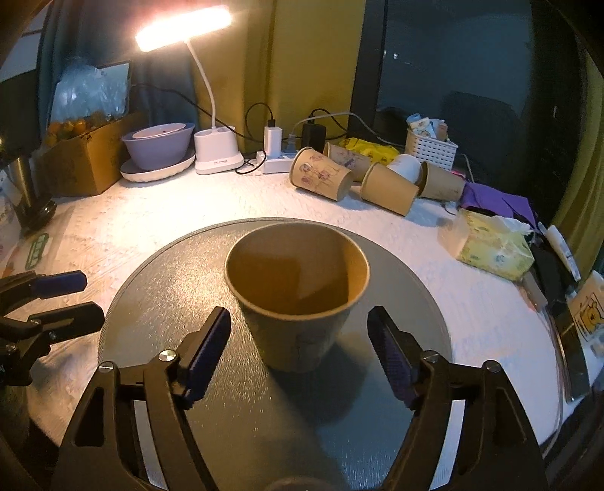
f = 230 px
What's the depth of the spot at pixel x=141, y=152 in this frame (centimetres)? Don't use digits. thirty-four centimetres
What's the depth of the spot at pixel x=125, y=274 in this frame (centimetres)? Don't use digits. twenty centimetres
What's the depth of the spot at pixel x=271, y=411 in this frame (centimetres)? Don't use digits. twelve centimetres
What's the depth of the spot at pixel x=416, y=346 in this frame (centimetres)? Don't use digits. eight centimetres
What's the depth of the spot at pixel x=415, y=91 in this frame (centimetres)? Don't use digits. forty-six centimetres
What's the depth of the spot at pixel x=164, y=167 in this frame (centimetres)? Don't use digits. thirty-nine centimetres
